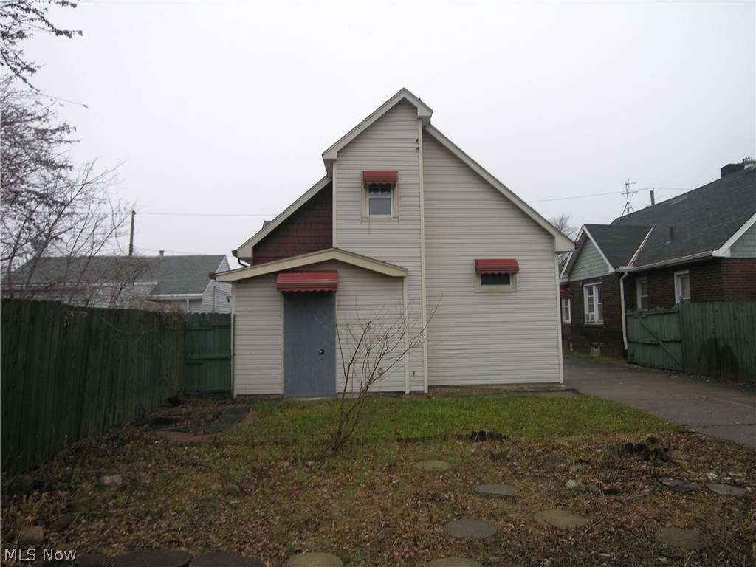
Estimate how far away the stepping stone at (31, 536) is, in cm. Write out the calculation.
Edge pixels: (18, 535), (44, 535)
Actual span ≈ 18.6 cm
Apparent span = 44 − 18 = 26 px
Focal length ≈ 520 px
Depth = focal length × actual span / apparent span = 520 × 18.6 / 26 = 372.0 cm
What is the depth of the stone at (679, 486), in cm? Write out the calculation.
Edge pixels: (659, 480), (699, 490)
Actual span ≈ 37.2 cm
Apparent span = √((699 − 659)² + (490 − 480)²) = 41 px
Depth = focal length × actual span / apparent span = 520 × 37.2 / 41 = 471.8 cm
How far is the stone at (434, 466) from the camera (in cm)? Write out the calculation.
Edge pixels: (415, 466), (449, 466)
Actual span ≈ 36.3 cm
Apparent span = 449 − 415 = 34 px
Depth = focal length × actual span / apparent span = 520 × 36.3 / 34 = 555.2 cm
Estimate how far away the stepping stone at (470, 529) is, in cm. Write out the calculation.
Edge pixels: (444, 528), (496, 531)
Actual span ≈ 38.4 cm
Apparent span = √((496 − 444)² + (531 − 528)²) = 52 px
Depth = focal length × actual span / apparent span = 520 × 38.4 / 52 = 384.0 cm
